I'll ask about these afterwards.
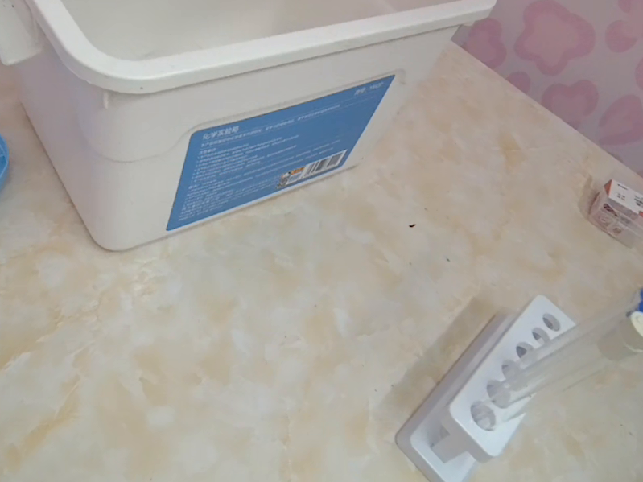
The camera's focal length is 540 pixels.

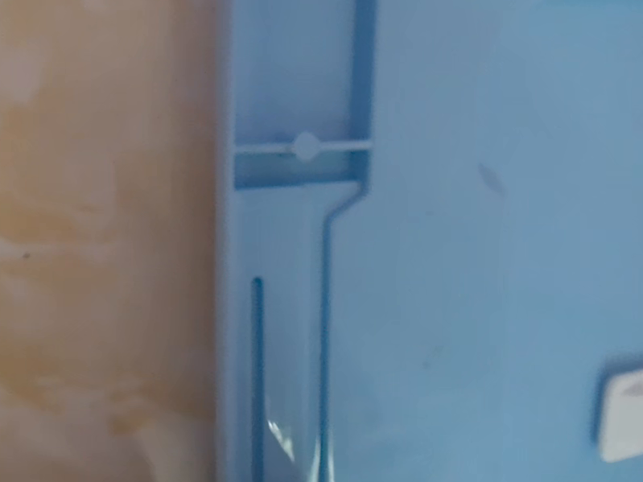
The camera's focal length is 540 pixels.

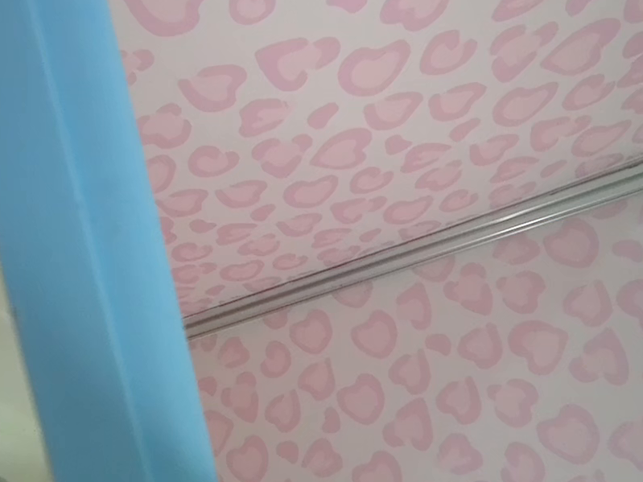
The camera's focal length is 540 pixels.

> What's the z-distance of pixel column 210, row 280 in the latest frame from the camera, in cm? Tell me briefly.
Maybe 85.0 cm.
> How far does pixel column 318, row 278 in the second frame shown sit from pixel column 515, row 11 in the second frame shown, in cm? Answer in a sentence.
I get 5.4 cm.
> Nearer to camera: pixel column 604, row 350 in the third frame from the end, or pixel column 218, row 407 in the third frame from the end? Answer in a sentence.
That's pixel column 604, row 350 in the third frame from the end.
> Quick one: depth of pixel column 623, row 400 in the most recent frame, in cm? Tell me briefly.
81.2 cm or so.
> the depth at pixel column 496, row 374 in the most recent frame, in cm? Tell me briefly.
85.2 cm from the camera.
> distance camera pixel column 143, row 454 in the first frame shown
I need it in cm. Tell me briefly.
Maybe 30.9 cm.
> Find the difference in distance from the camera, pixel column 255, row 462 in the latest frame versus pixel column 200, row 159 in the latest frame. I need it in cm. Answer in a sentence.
I'd say 29.0 cm.
